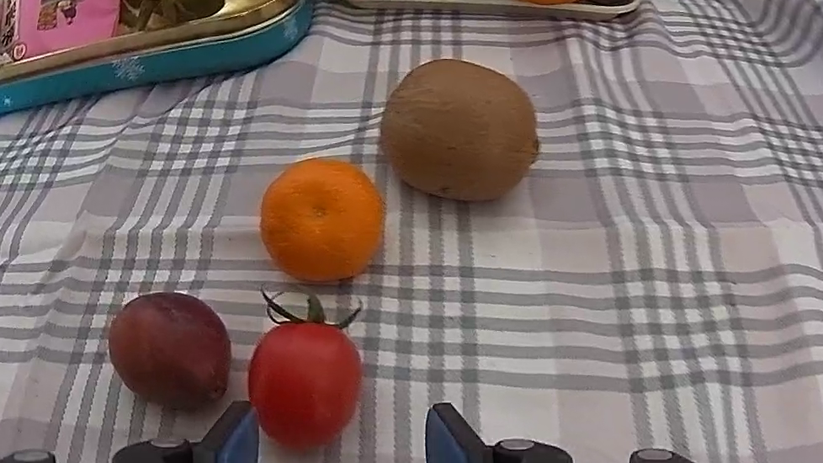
**Question:** Would pulling the kiwi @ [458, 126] toward the red tomato @ [304, 385] mean dragging it to the right in the image?
**Answer:** no

**Question:** When handing tools across in bottom-to-top image order, which of the red tomato @ [304, 385] or the kiwi passes over first?
**Answer:** the red tomato

**Question:** Which side of the red tomato @ [304, 385] needs a block so the kiwi can't slide sideways into it, right or left, from the camera's view?
**Answer:** right

